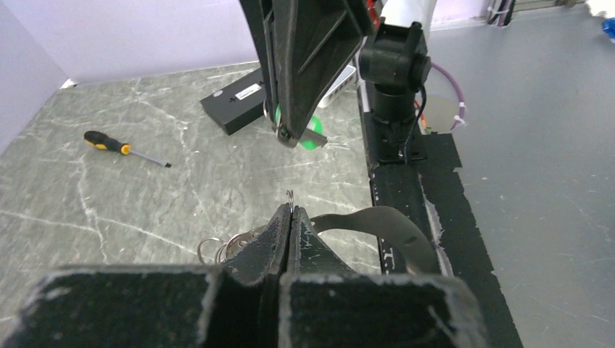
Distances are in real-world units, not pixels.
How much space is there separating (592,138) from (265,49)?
487mm

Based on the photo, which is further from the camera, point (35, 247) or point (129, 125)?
point (129, 125)

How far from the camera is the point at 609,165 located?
0.397 meters

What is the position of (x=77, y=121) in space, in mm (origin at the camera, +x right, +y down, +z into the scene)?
(-478, -114, 646)

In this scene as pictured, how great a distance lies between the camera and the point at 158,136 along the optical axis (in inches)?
22.57

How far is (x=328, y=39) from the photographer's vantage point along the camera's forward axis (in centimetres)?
18.4

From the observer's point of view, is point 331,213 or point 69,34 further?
point 69,34

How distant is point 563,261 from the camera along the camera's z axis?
33.4 centimetres

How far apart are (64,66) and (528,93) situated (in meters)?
0.999

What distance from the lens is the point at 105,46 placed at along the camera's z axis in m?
0.720

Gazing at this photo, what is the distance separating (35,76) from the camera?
703 mm

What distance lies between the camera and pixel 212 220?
1.439 ft

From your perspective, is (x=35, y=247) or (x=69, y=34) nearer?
(x=35, y=247)

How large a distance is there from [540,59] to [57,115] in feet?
3.159

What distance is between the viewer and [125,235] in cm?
44.6

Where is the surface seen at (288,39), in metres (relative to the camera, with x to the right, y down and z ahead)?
(-0.010, -0.071, 0.163)

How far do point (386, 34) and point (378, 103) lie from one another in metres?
0.101
